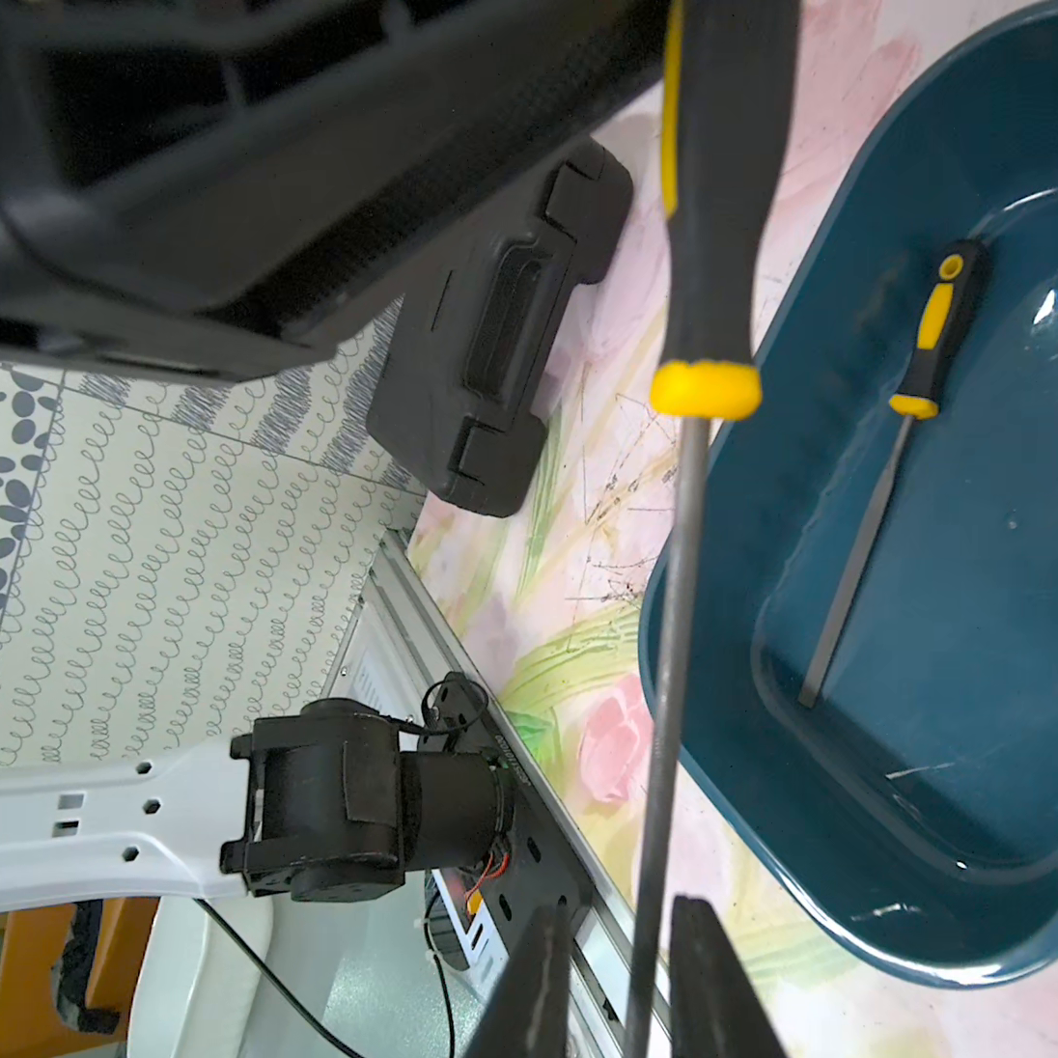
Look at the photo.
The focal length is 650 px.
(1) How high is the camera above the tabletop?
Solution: 0.253 meters
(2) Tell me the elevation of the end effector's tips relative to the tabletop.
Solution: 0.179 meters
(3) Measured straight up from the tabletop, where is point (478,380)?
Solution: 0.051 meters
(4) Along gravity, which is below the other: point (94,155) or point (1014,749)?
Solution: point (1014,749)
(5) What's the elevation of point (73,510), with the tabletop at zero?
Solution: 0.233 meters
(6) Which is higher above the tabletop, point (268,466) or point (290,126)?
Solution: point (290,126)
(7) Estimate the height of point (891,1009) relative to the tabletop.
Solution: 0.000 meters
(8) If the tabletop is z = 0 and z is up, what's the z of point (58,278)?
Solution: 0.255 meters
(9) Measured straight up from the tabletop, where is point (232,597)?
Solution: 0.109 meters
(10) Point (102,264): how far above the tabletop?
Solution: 0.253 meters
